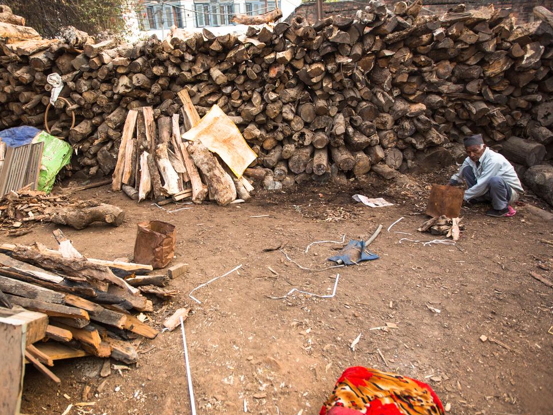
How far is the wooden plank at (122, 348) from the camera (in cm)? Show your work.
Edges: (102, 341), (137, 352)
True span ~ 28.4 cm
Apparent span = sqrt((137 - 102)**2 + (352 - 341)**2) = 37 px
Focal length ~ 370 px
Distance = focal length * true span / apparent span = 370 * 28.4 / 37 = 284.0 cm
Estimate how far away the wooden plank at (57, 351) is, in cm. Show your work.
Edges: (39, 350), (86, 353)
True span ~ 35.1 cm
Apparent span = sqrt((86 - 39)**2 + (353 - 350)**2) = 47 px
Distance = focal length * true span / apparent span = 370 * 35.1 / 47 = 276.3 cm
